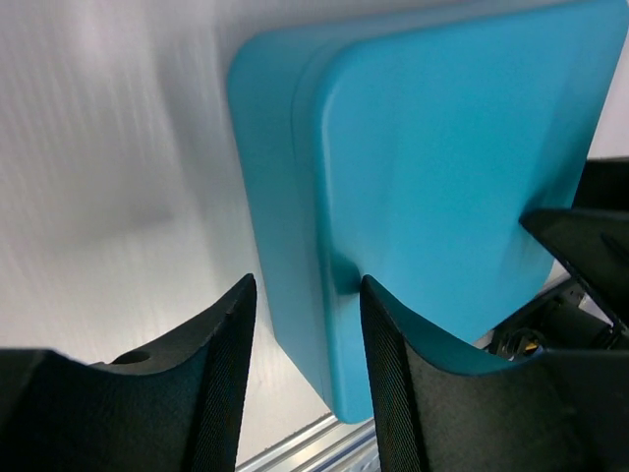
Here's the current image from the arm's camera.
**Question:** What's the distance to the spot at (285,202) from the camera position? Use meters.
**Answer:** 0.142 m

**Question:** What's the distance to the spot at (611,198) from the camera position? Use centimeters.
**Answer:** 24.4 cm

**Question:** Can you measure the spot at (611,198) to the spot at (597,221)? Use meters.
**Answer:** 0.082 m

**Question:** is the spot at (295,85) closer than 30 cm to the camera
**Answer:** yes

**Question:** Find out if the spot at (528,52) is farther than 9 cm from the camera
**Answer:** yes

